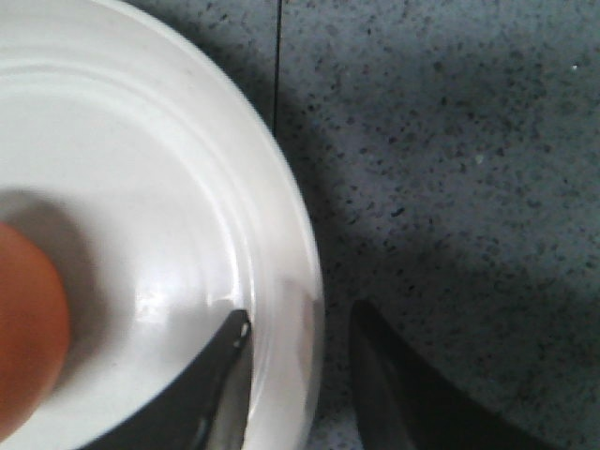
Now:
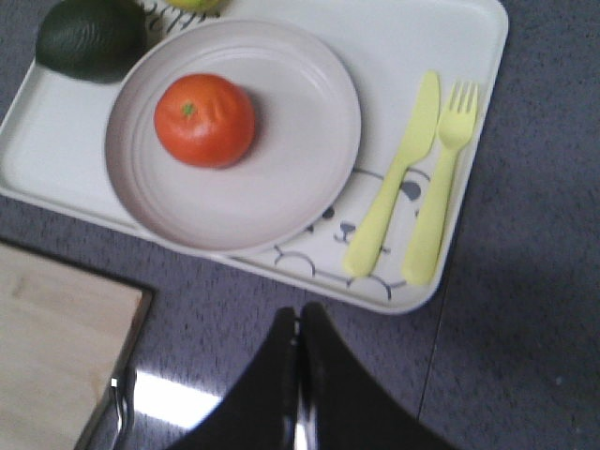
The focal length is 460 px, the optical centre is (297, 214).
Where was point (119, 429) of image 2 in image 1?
out of view
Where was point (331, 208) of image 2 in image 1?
out of view
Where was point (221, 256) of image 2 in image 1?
out of view
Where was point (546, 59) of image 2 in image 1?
out of view
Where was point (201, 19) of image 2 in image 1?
out of view
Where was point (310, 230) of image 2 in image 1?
out of view
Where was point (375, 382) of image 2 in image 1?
on the gripper
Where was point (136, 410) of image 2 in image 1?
out of view
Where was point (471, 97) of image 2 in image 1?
out of view
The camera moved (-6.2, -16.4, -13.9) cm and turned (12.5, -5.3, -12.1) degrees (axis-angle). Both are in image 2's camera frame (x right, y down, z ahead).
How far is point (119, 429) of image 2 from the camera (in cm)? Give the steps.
Match in image 1: out of view, so can't triangulate
Estimated depth: about 32.7 cm
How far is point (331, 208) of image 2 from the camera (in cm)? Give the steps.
Match in image 1: out of view, so can't triangulate
Estimated depth: about 34.7 cm
